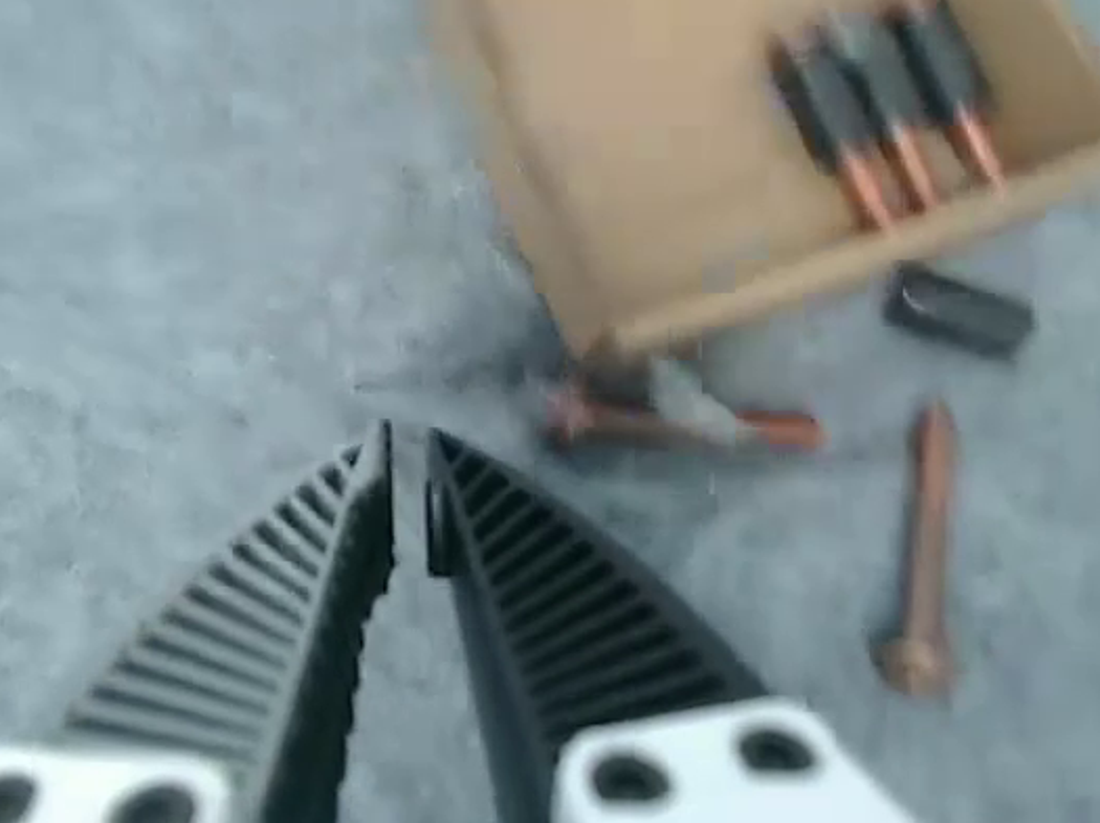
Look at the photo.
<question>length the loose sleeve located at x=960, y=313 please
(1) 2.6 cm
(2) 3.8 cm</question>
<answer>2</answer>
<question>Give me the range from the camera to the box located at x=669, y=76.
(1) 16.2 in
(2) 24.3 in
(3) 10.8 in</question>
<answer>3</answer>
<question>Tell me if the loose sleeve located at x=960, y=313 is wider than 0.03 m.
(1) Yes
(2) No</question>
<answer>2</answer>
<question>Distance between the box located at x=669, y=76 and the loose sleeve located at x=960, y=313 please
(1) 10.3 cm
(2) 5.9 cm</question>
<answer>1</answer>
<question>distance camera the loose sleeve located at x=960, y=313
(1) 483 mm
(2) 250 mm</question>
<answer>2</answer>
